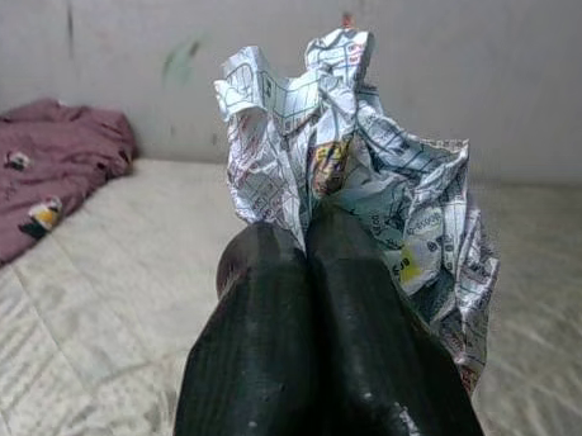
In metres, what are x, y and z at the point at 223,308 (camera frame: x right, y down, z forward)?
(-0.009, 0.012, 0.069)

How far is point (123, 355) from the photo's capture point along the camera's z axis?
693 millimetres

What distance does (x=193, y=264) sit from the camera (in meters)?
0.914

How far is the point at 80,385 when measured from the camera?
0.640 metres

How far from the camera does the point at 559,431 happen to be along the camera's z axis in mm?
622

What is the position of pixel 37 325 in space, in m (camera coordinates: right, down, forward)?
(-0.376, 0.159, 0.743)

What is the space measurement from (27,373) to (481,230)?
2.267ft

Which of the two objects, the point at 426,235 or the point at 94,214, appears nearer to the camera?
the point at 426,235

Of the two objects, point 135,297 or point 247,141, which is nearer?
point 247,141

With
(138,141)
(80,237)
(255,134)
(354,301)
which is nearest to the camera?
(354,301)

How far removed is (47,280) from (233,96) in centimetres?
85.2

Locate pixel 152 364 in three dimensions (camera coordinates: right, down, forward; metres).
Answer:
(-0.185, 0.195, 0.681)

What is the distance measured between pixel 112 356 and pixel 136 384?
69 mm

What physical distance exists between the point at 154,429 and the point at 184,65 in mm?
978

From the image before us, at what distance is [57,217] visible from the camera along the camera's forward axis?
1036 millimetres

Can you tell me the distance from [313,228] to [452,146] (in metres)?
0.046

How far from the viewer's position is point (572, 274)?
0.934 m

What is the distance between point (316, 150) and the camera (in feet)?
0.345

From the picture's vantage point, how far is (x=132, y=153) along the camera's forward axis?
1370 millimetres

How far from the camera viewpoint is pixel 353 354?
0.064 metres

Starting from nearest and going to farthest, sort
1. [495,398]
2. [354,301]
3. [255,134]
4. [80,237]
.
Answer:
1. [354,301]
2. [255,134]
3. [495,398]
4. [80,237]

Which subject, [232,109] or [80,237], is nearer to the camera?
[232,109]
